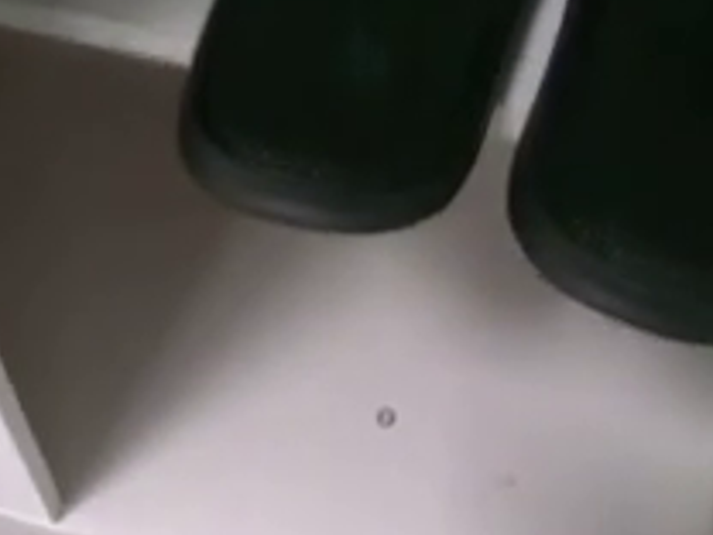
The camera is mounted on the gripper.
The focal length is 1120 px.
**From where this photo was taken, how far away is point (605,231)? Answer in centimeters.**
approx. 21.7 cm

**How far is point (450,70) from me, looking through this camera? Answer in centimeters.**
approx. 23.1 cm

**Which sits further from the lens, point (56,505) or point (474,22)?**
point (56,505)

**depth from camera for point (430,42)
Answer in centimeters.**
approx. 23.4 cm

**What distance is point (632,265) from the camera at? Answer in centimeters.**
approx. 21.5 cm

